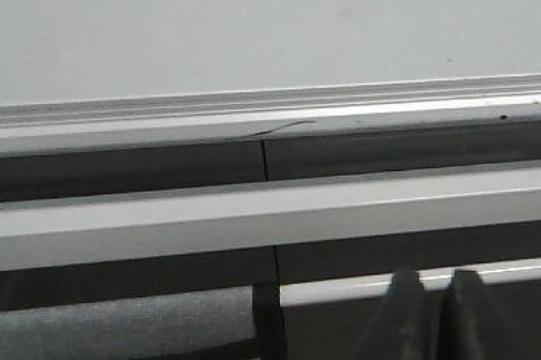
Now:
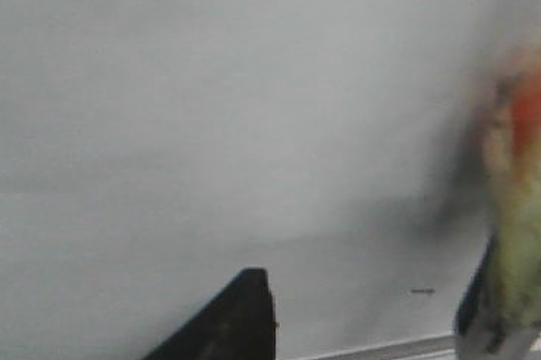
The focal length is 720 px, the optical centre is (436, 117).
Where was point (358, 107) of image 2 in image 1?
out of view
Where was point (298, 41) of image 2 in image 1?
out of view
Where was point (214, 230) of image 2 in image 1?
out of view
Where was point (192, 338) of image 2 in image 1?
on the gripper
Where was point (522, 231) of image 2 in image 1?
out of view
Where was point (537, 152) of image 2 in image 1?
out of view
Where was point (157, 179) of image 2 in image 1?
out of view
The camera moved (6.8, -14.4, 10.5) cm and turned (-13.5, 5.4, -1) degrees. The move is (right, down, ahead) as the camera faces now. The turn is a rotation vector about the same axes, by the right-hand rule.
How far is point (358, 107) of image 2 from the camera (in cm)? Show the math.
In image 1: out of view, so can't triangulate
Depth ≈ 10.9 cm
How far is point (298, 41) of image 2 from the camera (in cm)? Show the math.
In image 1: out of view, so can't triangulate
Depth ≈ 9.6 cm
